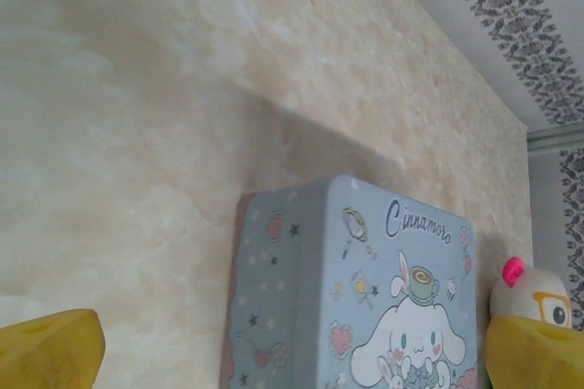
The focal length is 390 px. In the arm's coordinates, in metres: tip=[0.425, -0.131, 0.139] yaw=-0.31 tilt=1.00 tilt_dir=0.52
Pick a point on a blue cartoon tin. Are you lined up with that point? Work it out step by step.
Blue cartoon tin: pixel (350, 324)
Where the gripper would land if lowered vertically: (102, 303)
Gap right in the image ≈ 0.087 m
Gap up in the image ≈ -0.010 m
Image right, in the arm's axes = (cos(yaw), sin(yaw)) = (cos(-0.31), sin(-0.31)) = (0.952, -0.305)
Image up, in the arm's axes = (-sin(yaw), cos(yaw)) = (0.305, 0.952)
Move = gap right × image right + gap up × image up = 0.087 × (0.952, -0.305) + (-0.010) × (0.305, 0.952) = (0.080, -0.036) m
Goal = tip + move = (0.425, -0.131) + (0.080, -0.036) = (0.505, -0.167) m
Distance to move = √(0.080² + (-0.036)²) = 0.088 m
Lined up (within 0.02 m)? 0.088 ≥ 0.02, so no
